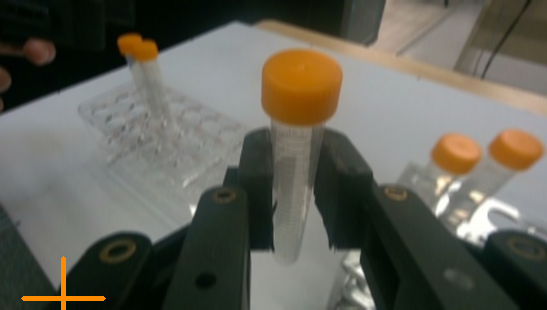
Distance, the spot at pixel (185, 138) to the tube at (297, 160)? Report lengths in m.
0.17
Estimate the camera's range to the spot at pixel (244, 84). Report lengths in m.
0.42
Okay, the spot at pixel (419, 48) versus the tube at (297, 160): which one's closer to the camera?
tube at (297, 160)
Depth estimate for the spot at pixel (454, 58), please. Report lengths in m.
2.03
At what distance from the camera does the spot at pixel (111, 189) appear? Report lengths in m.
0.28
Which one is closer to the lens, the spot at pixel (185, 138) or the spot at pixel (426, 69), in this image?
spot at pixel (185, 138)
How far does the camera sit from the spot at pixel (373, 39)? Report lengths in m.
2.02
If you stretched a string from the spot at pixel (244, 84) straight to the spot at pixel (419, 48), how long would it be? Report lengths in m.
2.22
